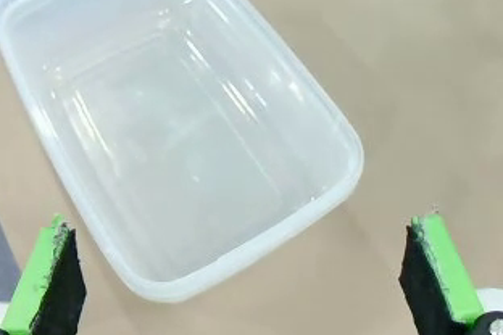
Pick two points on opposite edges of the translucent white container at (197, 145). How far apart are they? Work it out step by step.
Actual size ≈ 21.4 cm
Edges: (57, 170), (280, 37)
Size in the image = √((280 − 57)² + (170 − 37)²) = 260 px
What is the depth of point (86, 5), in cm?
57.8
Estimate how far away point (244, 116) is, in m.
0.58
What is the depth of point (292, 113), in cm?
50.5
